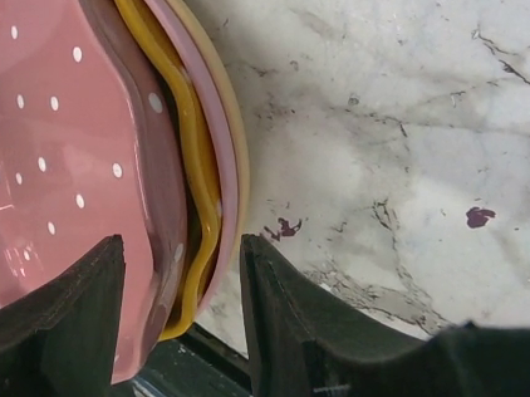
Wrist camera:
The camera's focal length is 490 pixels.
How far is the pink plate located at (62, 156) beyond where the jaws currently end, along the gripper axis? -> The pink plate located at (62, 156) lies ahead of the gripper tips, along the gripper axis, by 7.2 centimetres.
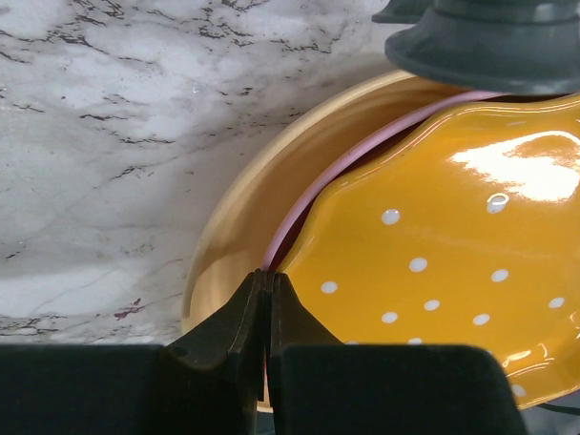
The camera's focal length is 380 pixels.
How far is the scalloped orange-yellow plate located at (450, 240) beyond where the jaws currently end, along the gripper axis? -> The scalloped orange-yellow plate located at (450, 240) lies ahead of the gripper tips, along the gripper axis, by 2.3 centimetres.
